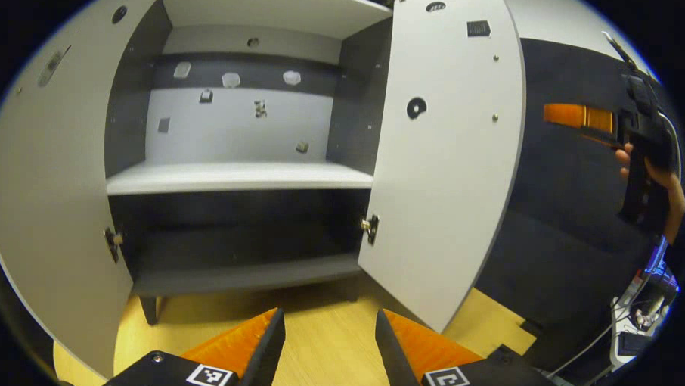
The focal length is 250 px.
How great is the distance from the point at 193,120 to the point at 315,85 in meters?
0.337

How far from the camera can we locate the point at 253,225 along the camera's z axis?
56.0 centimetres

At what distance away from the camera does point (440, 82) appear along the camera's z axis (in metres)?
0.293

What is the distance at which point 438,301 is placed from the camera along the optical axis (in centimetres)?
28.2

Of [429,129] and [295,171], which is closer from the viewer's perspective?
[429,129]

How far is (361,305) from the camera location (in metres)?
0.478

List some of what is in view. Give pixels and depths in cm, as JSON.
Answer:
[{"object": "grey cabinet", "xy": [237, 176], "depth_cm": 34.6}]

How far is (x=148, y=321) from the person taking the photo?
0.284 metres

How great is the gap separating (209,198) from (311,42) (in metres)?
0.549

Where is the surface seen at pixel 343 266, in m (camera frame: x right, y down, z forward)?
(0.003, 0.156, 0.437)

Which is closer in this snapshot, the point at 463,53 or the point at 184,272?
the point at 463,53

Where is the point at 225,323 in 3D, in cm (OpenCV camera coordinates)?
(-22.3, 27.9, 35.8)

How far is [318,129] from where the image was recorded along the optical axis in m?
0.649

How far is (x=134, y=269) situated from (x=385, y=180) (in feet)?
1.593

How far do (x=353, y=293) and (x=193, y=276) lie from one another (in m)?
0.333

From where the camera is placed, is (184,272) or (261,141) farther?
(261,141)

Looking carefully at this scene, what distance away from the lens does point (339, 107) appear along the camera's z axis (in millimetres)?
594

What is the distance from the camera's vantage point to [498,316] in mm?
439
